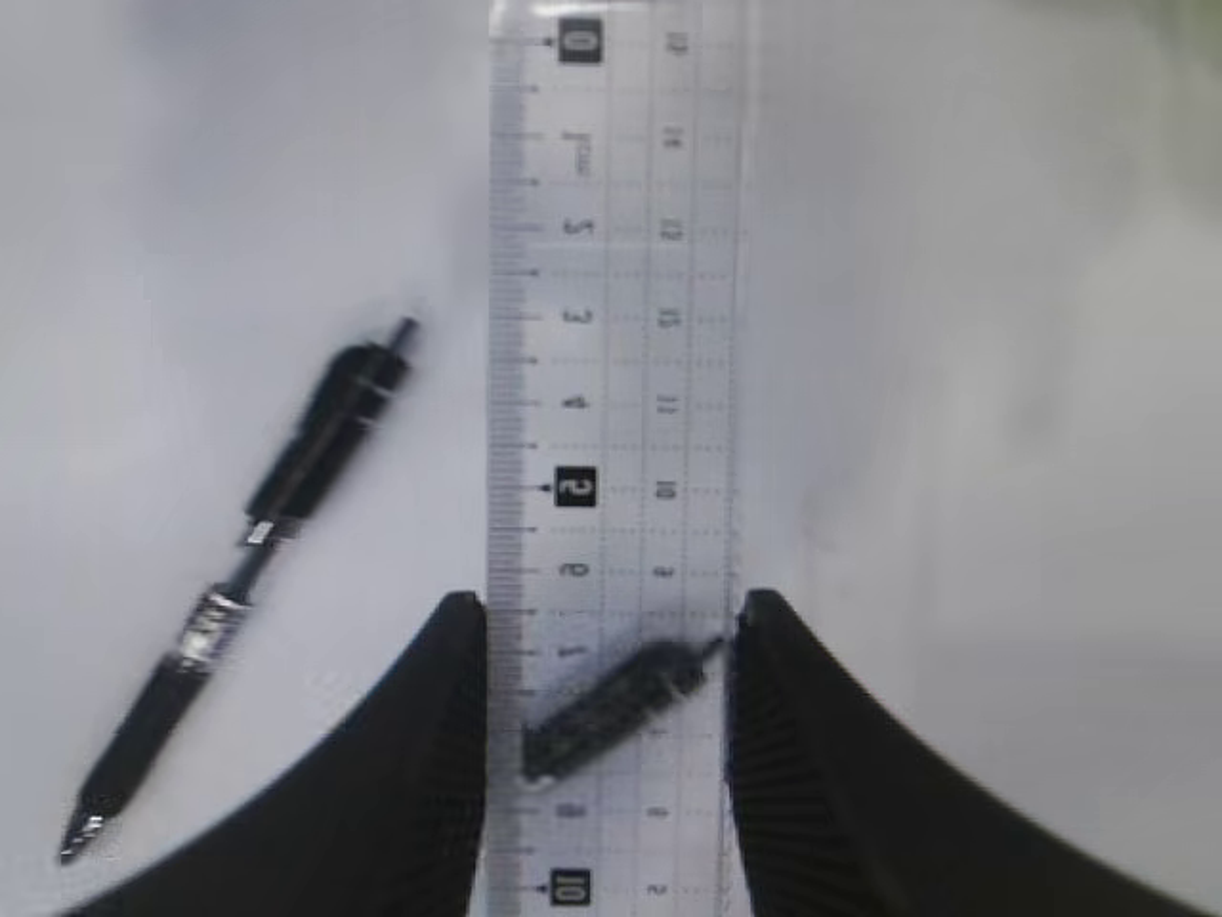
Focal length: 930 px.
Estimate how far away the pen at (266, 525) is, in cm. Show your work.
Real size: about 14.4 cm
Opposite edges: (61, 841), (401, 319)
Size in the image = sqrt((401 - 61)^2 + (841 - 319)^2) = 623 px
Depth = focal length * real size / size in the image = 930 * 14.4 / 623 = 21.5 cm
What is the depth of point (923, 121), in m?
0.230
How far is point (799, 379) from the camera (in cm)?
23.2
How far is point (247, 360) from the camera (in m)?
0.220
